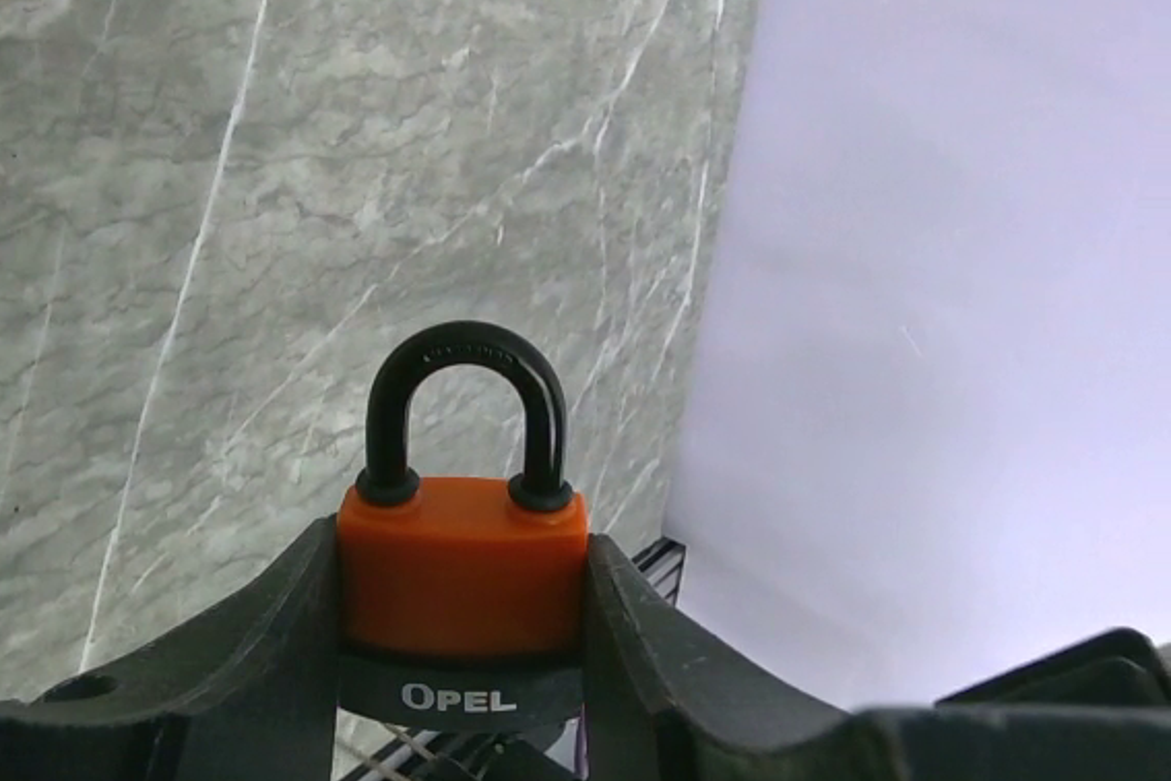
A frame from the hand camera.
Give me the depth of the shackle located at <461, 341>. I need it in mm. 124
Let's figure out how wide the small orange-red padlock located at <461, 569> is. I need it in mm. 40
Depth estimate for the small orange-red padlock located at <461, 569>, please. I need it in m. 0.128
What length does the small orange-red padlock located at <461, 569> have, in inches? 2.6
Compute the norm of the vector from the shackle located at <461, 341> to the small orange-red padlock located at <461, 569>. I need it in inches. 1.4
